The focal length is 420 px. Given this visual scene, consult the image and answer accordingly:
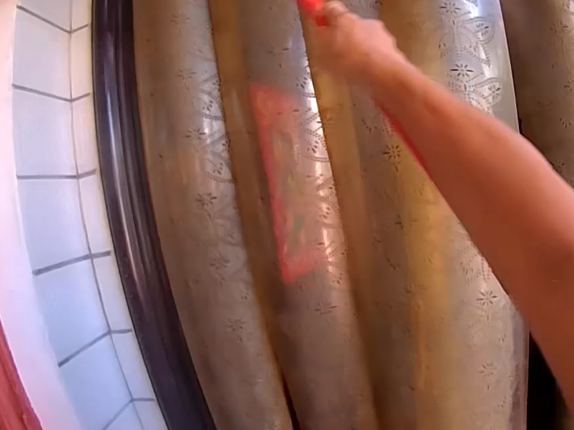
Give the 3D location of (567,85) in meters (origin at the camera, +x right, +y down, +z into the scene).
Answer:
(0.408, -0.199, 0.489)

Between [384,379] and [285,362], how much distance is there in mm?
156

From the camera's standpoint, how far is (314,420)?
617mm

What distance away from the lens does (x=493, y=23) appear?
1.593 ft

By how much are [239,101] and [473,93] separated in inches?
13.92

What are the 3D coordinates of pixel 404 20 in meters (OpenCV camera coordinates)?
(0.151, -0.267, 0.502)

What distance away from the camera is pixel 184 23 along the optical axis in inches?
23.87

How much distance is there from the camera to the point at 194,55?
610mm

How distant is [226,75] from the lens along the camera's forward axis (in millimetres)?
629

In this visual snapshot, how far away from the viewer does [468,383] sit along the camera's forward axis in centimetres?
44.6

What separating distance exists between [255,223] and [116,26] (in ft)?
1.42

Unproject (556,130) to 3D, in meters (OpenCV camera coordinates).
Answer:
(0.399, -0.132, 0.518)

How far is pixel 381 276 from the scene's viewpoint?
575 millimetres

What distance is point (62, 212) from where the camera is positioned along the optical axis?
0.63m

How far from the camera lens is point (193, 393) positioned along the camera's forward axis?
64.3 cm
